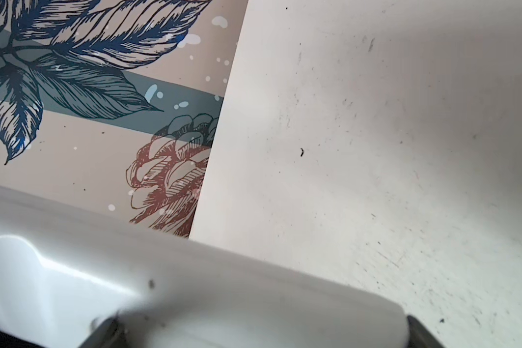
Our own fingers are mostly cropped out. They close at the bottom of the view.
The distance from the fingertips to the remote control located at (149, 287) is three centimetres.
